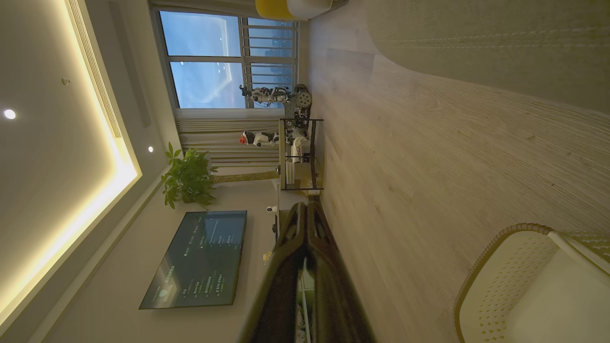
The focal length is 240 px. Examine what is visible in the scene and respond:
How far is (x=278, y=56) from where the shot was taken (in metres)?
3.764

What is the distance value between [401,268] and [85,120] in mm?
3663

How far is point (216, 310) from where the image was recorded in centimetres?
204.9

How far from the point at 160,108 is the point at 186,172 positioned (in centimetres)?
125.2

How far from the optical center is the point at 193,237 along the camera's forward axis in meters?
2.769

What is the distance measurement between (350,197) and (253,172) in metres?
2.138

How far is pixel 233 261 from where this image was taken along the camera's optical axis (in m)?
2.421

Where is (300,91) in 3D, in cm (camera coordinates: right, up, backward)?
(-5.1, 115.9, -342.7)

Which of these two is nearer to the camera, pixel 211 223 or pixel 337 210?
pixel 337 210

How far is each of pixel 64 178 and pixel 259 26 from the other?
3123 millimetres

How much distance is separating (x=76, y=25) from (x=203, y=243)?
9.180 feet

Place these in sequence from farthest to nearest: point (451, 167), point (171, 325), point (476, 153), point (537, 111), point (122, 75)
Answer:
1. point (122, 75)
2. point (171, 325)
3. point (451, 167)
4. point (476, 153)
5. point (537, 111)

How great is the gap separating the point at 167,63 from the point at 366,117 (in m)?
3.697

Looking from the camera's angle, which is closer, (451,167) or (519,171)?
(519,171)

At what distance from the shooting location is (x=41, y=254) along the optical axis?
7.158 ft

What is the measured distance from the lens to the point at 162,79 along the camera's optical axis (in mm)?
3596

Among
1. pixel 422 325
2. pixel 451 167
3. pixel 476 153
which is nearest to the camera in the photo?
pixel 476 153

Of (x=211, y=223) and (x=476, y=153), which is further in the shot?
(x=211, y=223)

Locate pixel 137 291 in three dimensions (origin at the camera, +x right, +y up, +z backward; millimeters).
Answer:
(-1606, -1144, -2261)

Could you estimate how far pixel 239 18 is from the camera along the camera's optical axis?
3411 mm

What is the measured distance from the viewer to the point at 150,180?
3803mm

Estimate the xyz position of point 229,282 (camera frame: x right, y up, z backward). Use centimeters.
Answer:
(-69.9, -102.4, -222.6)

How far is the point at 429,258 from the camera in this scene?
80.1cm
